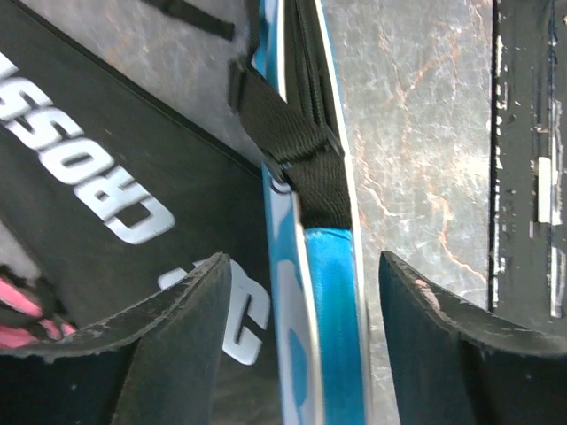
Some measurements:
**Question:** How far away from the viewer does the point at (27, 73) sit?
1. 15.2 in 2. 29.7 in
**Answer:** 1. 15.2 in

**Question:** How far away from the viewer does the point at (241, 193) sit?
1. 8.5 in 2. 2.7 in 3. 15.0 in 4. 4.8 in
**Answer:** 3. 15.0 in

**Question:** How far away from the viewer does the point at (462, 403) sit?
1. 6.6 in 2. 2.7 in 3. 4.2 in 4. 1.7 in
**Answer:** 2. 2.7 in

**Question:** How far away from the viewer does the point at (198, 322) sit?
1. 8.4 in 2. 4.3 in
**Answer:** 2. 4.3 in

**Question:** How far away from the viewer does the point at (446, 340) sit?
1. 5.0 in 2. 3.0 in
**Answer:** 2. 3.0 in

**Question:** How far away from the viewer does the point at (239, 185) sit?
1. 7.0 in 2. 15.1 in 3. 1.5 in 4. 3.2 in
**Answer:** 2. 15.1 in

